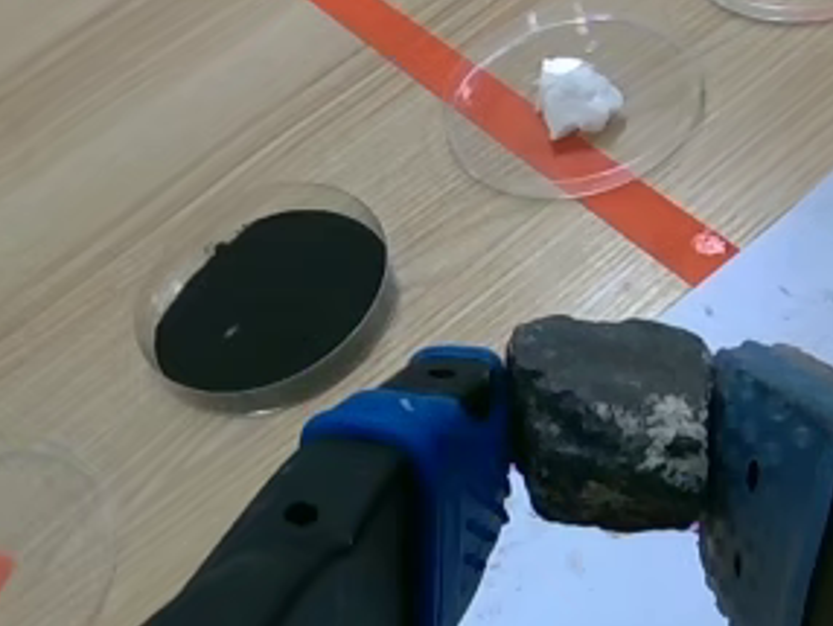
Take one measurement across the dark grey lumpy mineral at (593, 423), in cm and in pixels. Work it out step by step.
Real size ≈ 2.4 cm
Edges: (511, 423), (709, 423)
Size in pixels = 709 - 511 = 198 px
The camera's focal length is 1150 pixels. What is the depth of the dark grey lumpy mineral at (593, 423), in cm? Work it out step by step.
Depth = focal length × real size / size in pixels = 1150 × 2.4 / 198 = 13.9 cm
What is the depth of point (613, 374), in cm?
14.0
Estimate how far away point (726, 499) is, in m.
0.14
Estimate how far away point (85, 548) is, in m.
0.34
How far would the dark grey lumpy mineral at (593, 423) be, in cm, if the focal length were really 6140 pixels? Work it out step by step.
Depth = focal length × real size / size in pixels = 6140 × 2.4 / 198 = 74.4 cm
